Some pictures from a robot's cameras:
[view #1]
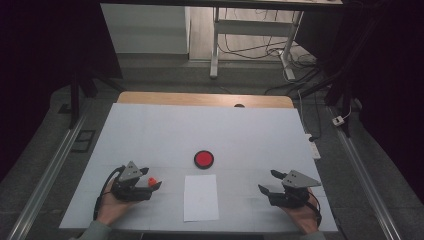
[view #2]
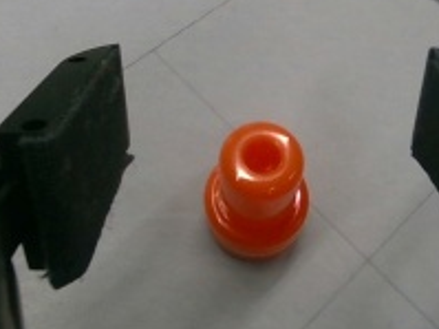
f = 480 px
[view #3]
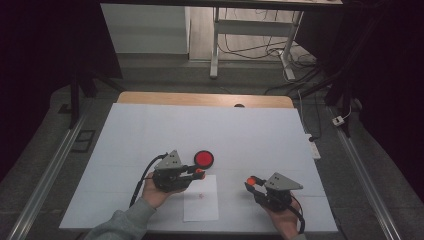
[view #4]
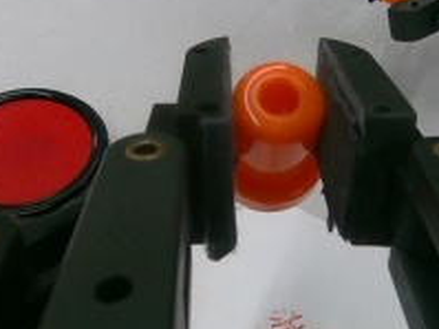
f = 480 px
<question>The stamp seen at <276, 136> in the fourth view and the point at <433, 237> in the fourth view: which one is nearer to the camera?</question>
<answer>The point at <433, 237> in the fourth view</answer>
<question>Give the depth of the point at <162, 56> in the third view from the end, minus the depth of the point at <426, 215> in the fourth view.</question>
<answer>83 millimeters</answer>
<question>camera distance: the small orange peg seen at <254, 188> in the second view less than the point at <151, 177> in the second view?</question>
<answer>Yes</answer>
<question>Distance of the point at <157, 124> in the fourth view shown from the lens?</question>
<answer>89 millimeters</answer>
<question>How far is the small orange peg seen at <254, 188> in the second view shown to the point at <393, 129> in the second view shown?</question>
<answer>63 millimeters</answer>
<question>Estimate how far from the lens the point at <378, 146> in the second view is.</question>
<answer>137 millimeters</answer>
